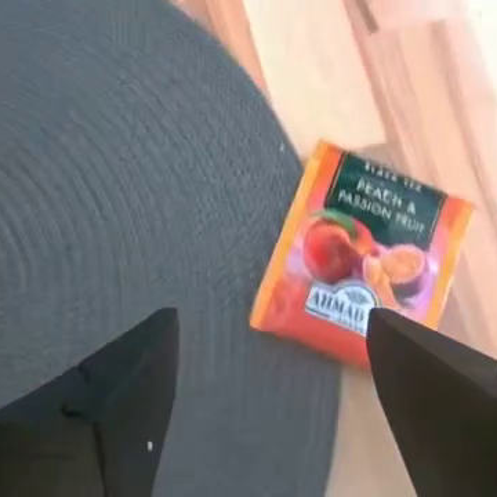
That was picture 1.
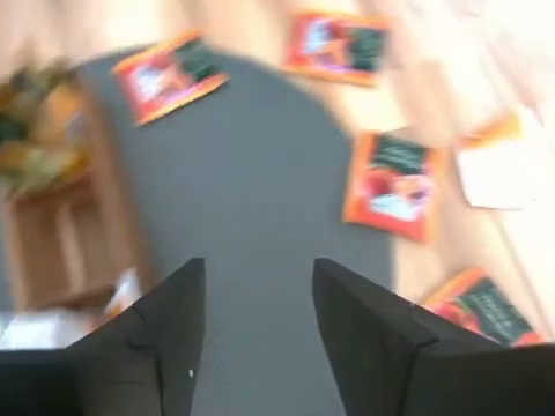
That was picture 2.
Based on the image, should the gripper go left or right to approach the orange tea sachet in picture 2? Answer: left
